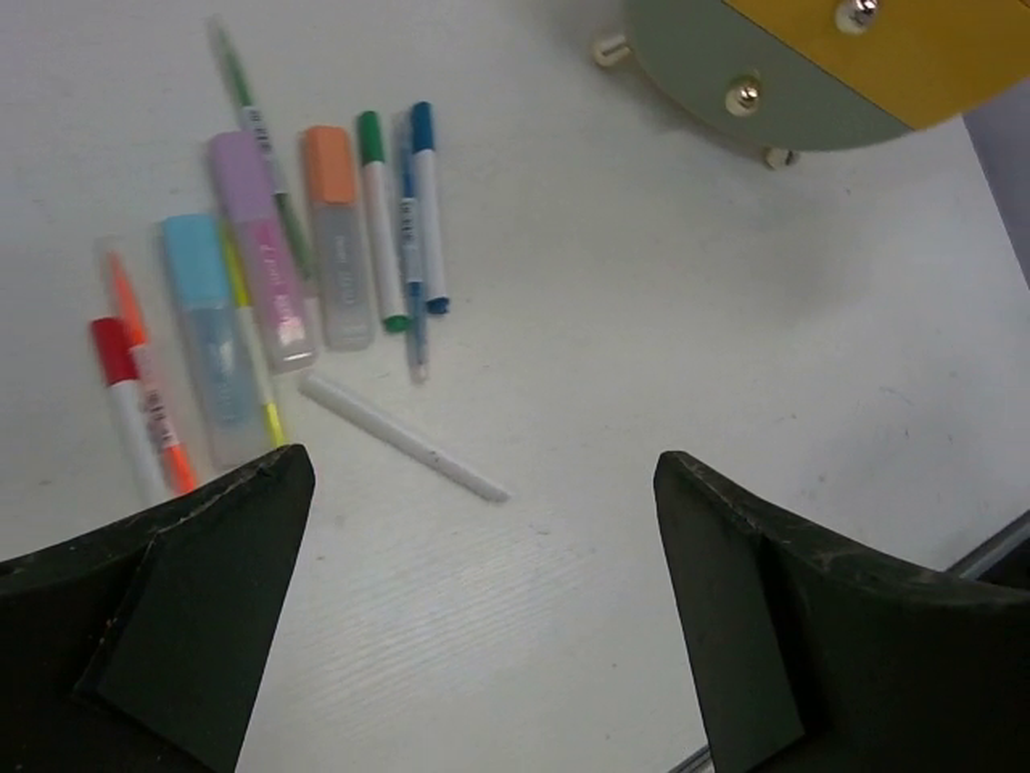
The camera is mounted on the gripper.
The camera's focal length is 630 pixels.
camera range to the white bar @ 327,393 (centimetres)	31.7
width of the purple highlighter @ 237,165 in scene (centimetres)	2.1
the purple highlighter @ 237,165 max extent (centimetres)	12.0
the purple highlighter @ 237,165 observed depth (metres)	0.307
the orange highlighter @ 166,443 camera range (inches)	11.2
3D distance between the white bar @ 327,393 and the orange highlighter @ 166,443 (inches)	3.0
